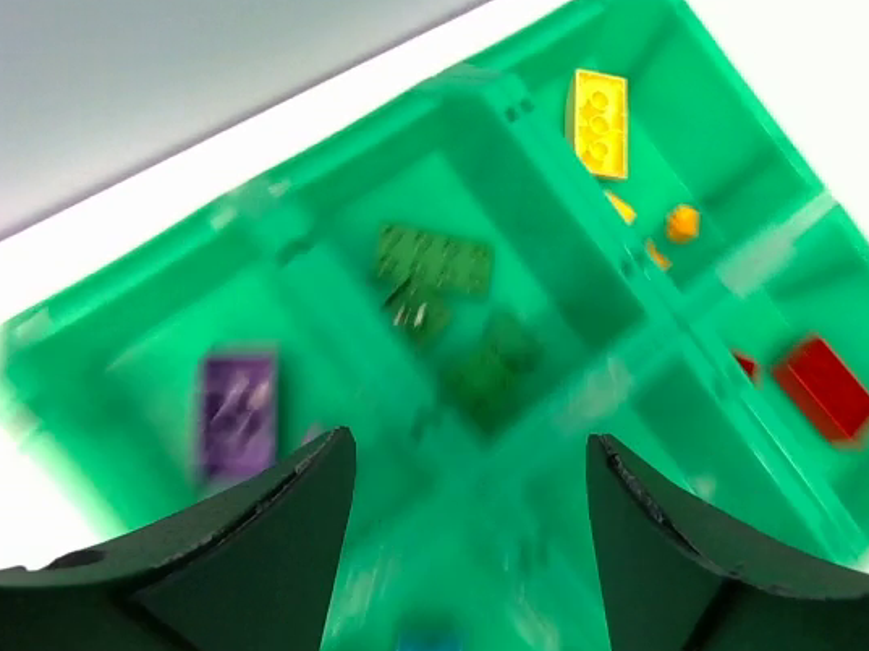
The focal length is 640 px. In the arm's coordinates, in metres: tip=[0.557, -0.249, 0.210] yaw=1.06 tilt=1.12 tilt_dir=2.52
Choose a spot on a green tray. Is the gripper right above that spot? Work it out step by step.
Green tray: at (460, 444)
Spot straight below the gripper: (415, 474)
Error right in the picture ≈ 0.017 m
Error up in the picture ≈ 0.012 m
Picture right, in the arm's axes = (cos(yaw), sin(yaw)) = (cos(1.06), sin(1.06)) = (0.489, 0.872)
Picture up, in the arm's axes = (-sin(yaw), cos(yaw)) = (-0.872, 0.489)
Move = error right × picture right + error up × picture up = 0.017 × (0.489, 0.872) + 0.012 × (-0.872, 0.489) = (-0.002, 0.021) m
New position = tip + move = (0.557, -0.249) + (-0.002, 0.021) = (0.555, -0.228) m
Distance to move = √((-0.002)² + 0.021²) = 0.021 m
Lined up (within 0.02 m)? 0.021 ≥ 0.02, so no
